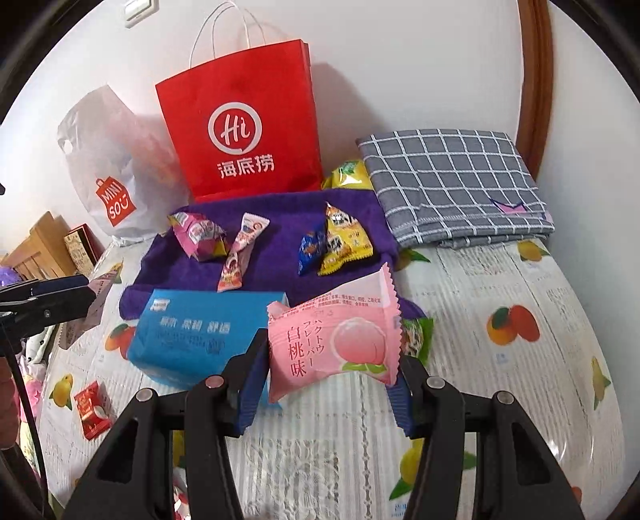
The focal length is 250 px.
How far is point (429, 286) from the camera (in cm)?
26.5
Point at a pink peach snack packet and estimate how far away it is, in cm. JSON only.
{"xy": [347, 329], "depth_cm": 9.0}
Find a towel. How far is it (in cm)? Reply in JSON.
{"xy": [294, 213], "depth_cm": 37.7}
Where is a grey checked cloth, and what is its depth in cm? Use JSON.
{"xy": [452, 188], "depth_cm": 33.6}
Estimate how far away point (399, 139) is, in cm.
36.8
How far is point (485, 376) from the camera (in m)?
0.18
